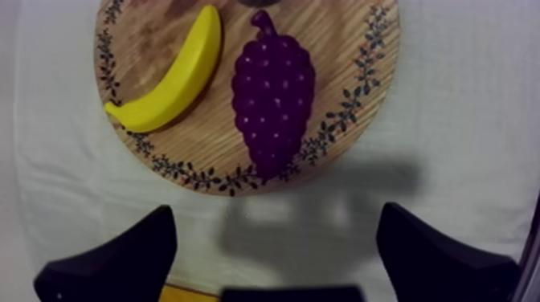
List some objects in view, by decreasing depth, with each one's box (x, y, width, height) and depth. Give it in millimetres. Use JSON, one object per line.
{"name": "yellow toy banana", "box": [104, 5, 118, 128], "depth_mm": 262}
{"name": "round wooden board", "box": [95, 0, 304, 196], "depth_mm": 257}
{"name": "purple toy grapes", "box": [232, 10, 84, 169], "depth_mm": 233}

